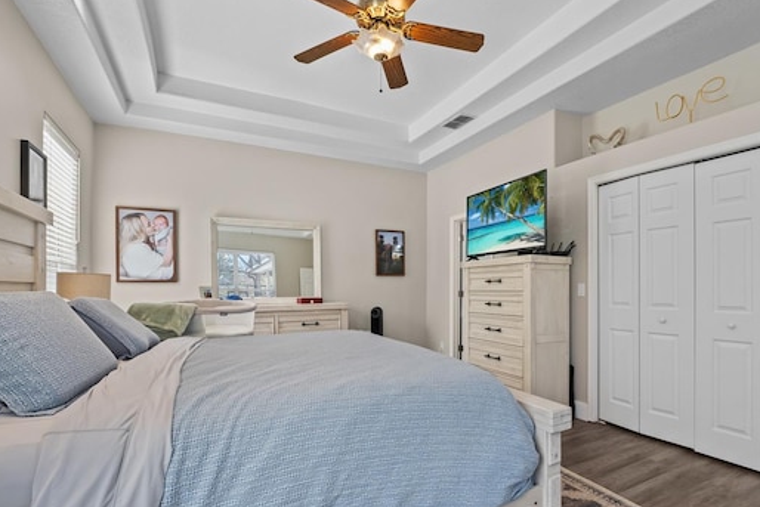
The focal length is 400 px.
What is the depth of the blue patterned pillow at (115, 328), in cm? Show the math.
Edge pixels: (82, 297), (135, 356)
Real size ≈ 35.6 cm
Apparent size = √((135 - 82)² + (356 - 297)²) = 79 px
Depth = focal length · real size / apparent size = 400 · 35.6 / 79 = 180.3 cm
